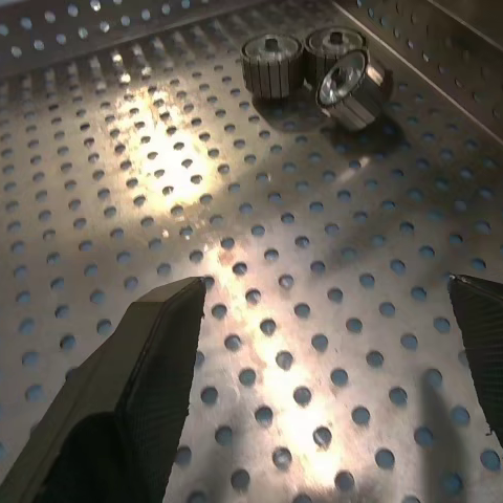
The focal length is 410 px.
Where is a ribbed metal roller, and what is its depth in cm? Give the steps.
Position in the image: (274, 55)
Edges: (271, 33), (273, 98)
Size in pixels = √((273 - 271)² + (98 - 33)²) = 65 px
Physical size ≈ 3.9 cm
Depth = focal length · physical size / size in pixels = 410 · 3.9 / 65 = 24.6 cm
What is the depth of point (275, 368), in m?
0.167
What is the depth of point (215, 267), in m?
0.196
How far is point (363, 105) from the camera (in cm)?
21.8
